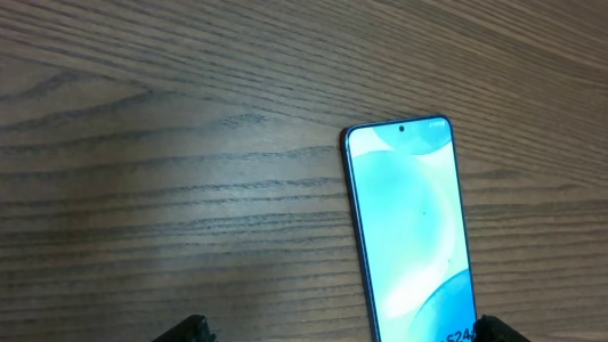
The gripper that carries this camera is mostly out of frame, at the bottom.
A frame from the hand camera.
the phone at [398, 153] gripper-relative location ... Right by 4 cm; up by 0 cm; forward by 14 cm
